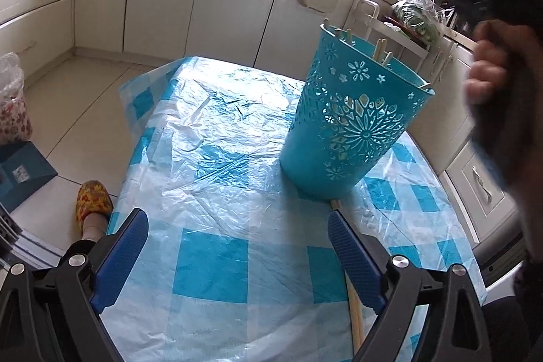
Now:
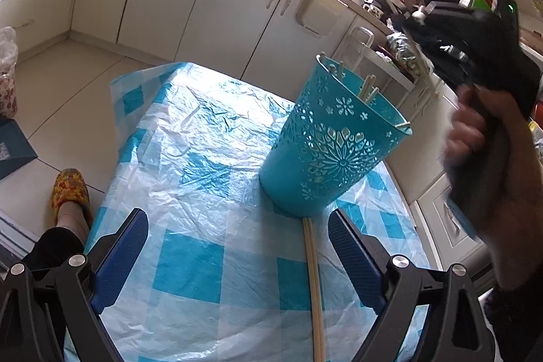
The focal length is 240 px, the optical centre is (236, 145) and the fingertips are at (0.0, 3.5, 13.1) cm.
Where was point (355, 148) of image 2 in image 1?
[377, 116]
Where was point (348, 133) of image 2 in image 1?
[367, 100]
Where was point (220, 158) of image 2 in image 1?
[237, 148]
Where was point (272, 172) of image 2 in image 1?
[292, 155]
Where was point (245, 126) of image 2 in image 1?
[260, 111]
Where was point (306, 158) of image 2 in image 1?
[326, 134]
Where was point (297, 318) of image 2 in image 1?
[334, 310]
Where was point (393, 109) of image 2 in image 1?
[411, 72]
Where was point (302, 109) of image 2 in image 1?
[314, 82]
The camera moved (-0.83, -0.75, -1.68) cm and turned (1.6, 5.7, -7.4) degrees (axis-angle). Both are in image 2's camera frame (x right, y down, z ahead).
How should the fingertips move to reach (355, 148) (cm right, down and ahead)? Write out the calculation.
Match in image 1: (377, 116)
Lens distortion: too large to triangulate
Depth by eye ≈ 19.2 cm
Right of the camera ≈ 10.5 cm
Down from the camera ≈ 0.3 cm
Offset = (right, down, depth) − fingertips = (10.5, 0.3, 19.2) − (0.0, 3.5, 13.1) = (10.5, -3.2, 6.1) cm
Would the fingertips close on that exact spot? no
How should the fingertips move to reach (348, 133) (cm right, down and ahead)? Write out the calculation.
Match in image 1: (367, 100)
Lens distortion: too large to triangulate
Depth by eye ≈ 18.8 cm
Right of the camera ≈ 9.6 cm
Down from the camera ≈ -1.0 cm
Offset = (right, down, depth) − fingertips = (9.6, -1.0, 18.8) − (0.0, 3.5, 13.1) = (9.6, -4.5, 5.7) cm
Would the fingertips close on that exact spot? no
